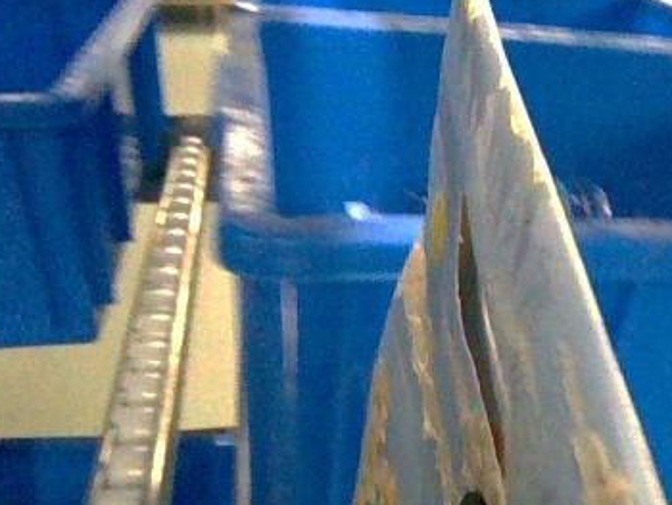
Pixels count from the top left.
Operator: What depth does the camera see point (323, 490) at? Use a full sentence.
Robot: Point (323, 490) is at a depth of 0.296 m.
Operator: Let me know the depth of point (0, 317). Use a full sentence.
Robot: In camera coordinates, point (0, 317) has a depth of 0.514 m.
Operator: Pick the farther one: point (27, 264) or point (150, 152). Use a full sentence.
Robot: Ranking point (27, 264) and point (150, 152) by depth, the farther comes out as point (150, 152).
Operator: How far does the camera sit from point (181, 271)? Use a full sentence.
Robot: From the lens, point (181, 271) is about 0.667 m away.
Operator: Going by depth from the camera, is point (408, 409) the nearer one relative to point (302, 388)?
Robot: Yes
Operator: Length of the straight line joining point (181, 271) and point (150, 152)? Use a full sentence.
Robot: Point (181, 271) and point (150, 152) sit about 0.118 m from each other.
